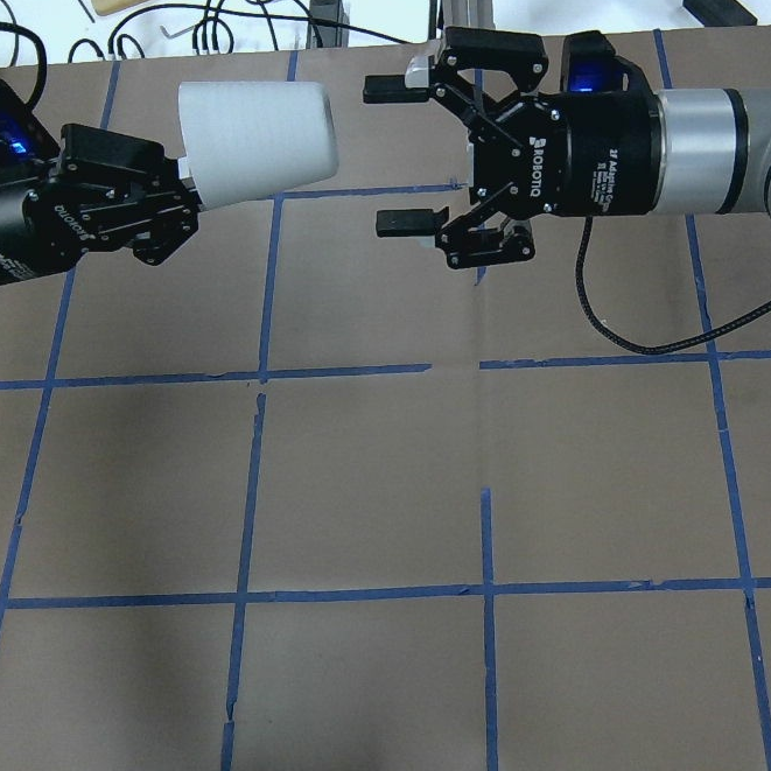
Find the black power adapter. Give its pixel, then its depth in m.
(714, 6), 1.153 m
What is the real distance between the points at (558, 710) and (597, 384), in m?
0.33
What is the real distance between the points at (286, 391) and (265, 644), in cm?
26.3
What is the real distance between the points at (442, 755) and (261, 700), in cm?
17.5
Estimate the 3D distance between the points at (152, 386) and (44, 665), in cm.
29.6
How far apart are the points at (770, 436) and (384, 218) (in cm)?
49.9
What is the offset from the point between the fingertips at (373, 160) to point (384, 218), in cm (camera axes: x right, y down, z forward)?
0.3, 3.0, 3.1
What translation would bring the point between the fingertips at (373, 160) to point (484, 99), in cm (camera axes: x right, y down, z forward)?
6.8, -3.3, -1.3
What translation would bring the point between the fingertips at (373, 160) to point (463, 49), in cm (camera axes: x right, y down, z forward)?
5.6, -4.5, -5.9
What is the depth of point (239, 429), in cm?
86.8
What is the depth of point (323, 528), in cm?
82.0
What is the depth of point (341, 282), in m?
0.94
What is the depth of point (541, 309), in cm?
90.7
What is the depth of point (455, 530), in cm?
80.9
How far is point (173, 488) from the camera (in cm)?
84.3
